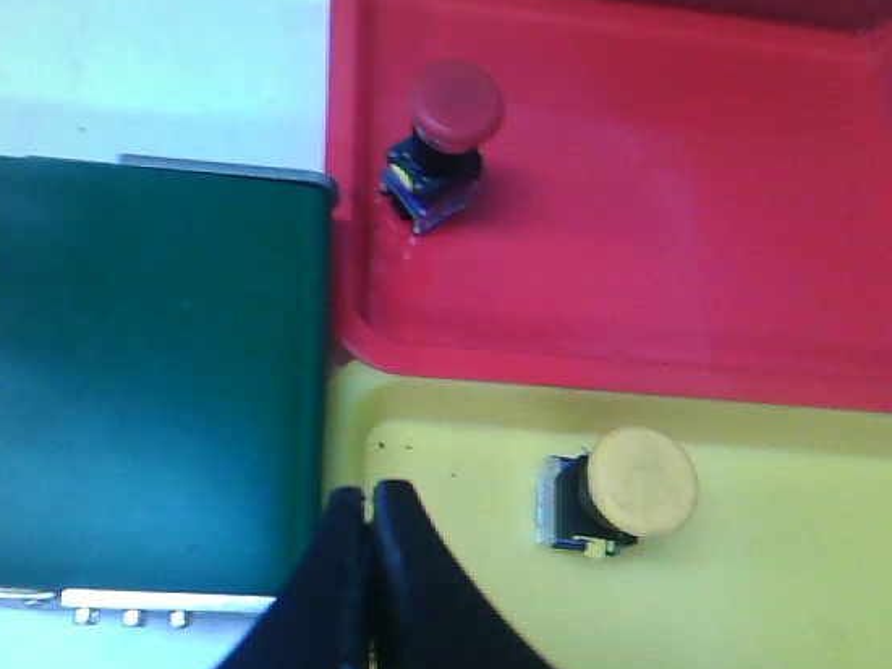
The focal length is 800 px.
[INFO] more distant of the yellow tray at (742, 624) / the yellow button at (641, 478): yellow tray
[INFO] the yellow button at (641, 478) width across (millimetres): 38
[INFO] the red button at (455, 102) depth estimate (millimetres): 311
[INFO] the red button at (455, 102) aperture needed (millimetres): 36
